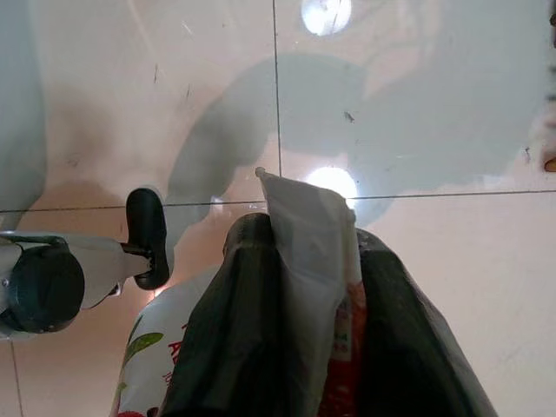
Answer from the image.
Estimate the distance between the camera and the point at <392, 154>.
61 cm
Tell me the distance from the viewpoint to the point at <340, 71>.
60 cm
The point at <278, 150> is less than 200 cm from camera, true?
yep
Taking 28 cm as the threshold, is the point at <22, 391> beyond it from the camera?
yep
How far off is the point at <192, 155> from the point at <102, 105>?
18 cm
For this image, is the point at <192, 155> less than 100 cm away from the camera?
yep
